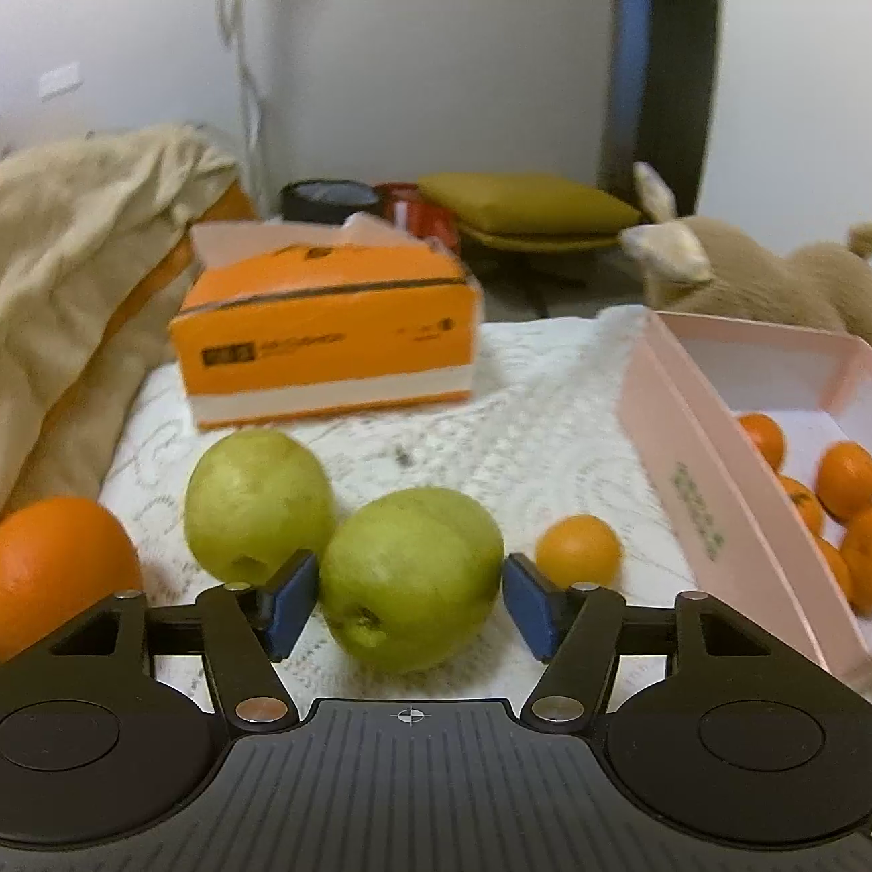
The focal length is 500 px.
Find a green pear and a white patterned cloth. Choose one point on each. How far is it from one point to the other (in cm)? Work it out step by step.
Green pear: at (408, 585), depth: about 12.4 cm
White patterned cloth: at (539, 446), depth: about 25.1 cm
Gap in the image plane: about 7.5 cm
Depth gap = 25.1 - 12.4 = 12.7 cm
Distance = sqrt(gap in the image plane^2 + depth gap^2) = sqrt(7.5^2 + 12.7^2) = 14.7 cm
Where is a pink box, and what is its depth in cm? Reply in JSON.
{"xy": [695, 370], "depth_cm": 19.2}
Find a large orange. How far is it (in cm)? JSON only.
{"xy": [58, 555], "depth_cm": 13.5}
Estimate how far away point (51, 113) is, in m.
1.092
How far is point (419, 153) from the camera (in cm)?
150.2
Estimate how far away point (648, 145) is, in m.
2.255
